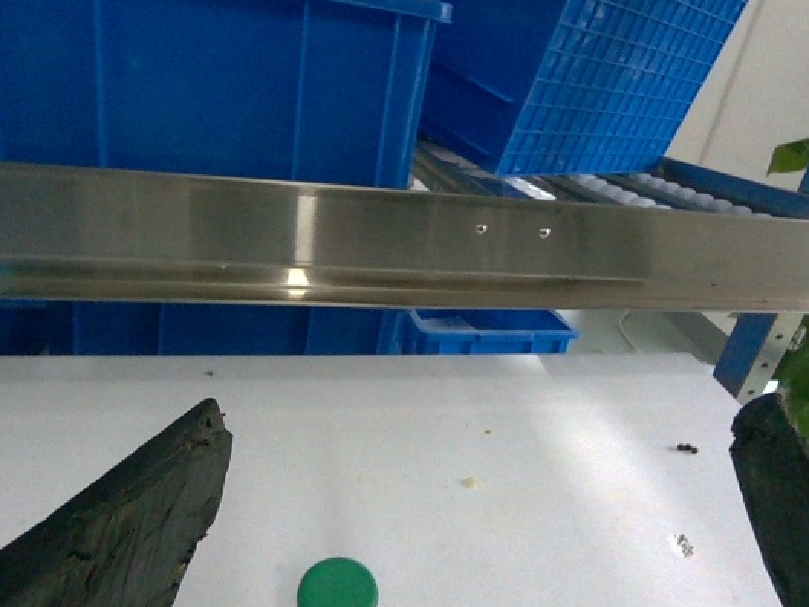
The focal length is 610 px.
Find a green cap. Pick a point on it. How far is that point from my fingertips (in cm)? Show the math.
Where the fingertips would meet: pixel (477, 420), depth ≈ 10.1 cm
Green cap: pixel (338, 590), depth ≈ 28.6 cm
Ahead = object depth - fingertip depth = 28.6 - 10.1 = 18.5 cm
Right of the fingertips ≈ -4.9 cm
Down from the fingertips ≈ 12.3 cm
Distance = √(ahead² + right² + down²) = √(18.5² + (-4.9)² + 12.3²) = 22.7 cm
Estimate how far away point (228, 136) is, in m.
0.447
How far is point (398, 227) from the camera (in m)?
0.477
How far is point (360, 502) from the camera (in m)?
0.424
